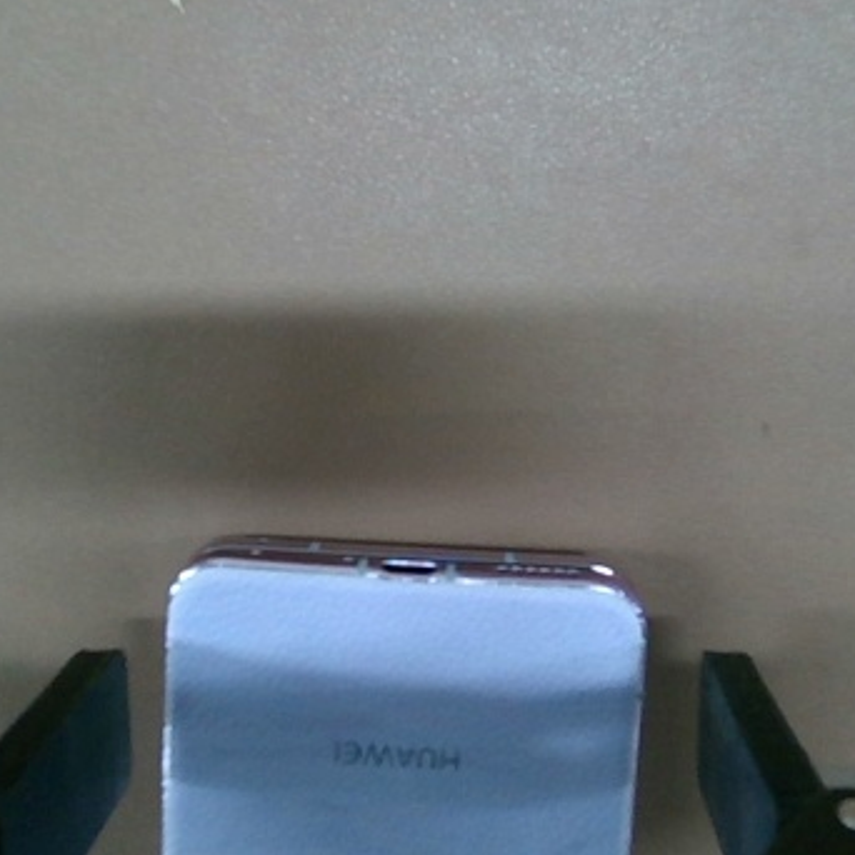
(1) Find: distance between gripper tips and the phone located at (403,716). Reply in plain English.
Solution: The separation between the fingertips and the phone located at (403,716) measures 1.6 cm.
